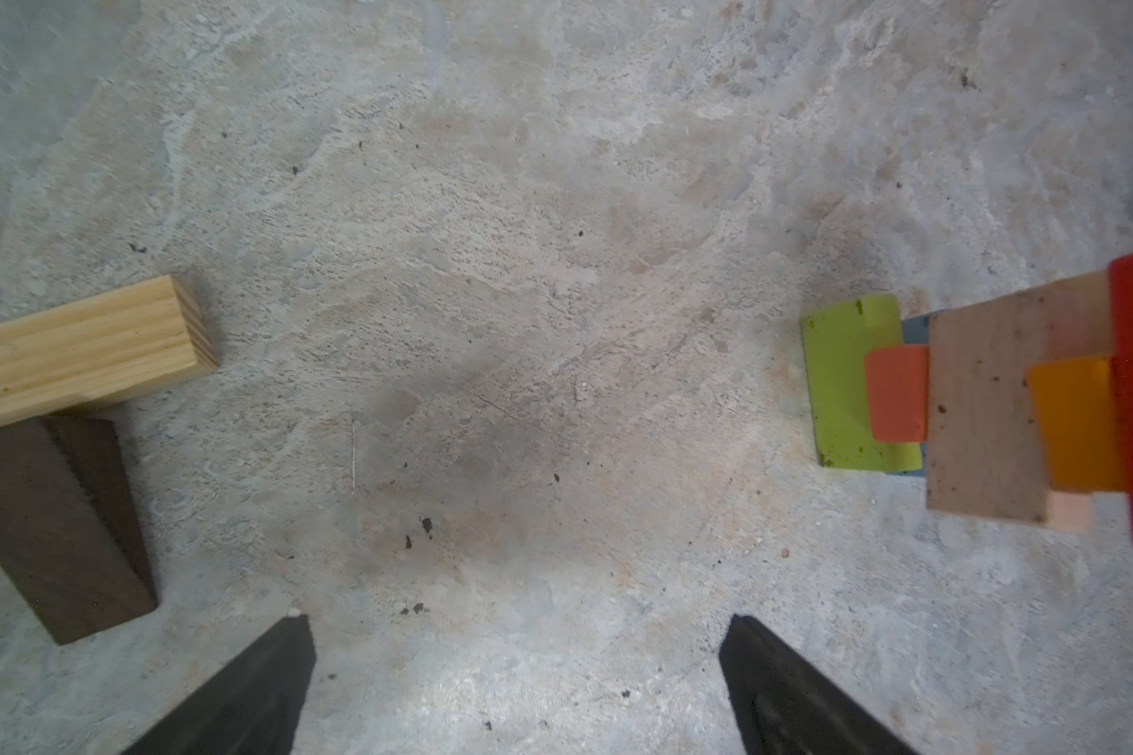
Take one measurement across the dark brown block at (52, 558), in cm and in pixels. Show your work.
Actual span ≈ 6.6 cm
Opposite edges: (13, 424), (76, 639)
Apparent span = √((76 − 13)² + (639 − 424)²) = 224 px
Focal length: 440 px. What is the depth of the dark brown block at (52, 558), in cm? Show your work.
Depth = focal length × actual span / apparent span = 440 × 6.6 / 224 = 13.0 cm
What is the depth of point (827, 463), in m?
0.180
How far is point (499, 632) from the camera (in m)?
0.158
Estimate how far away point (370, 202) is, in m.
0.167
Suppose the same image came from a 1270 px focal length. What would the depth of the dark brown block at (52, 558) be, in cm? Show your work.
Depth = focal length × actual span / apparent span = 1270 × 6.6 / 224 = 37.4 cm
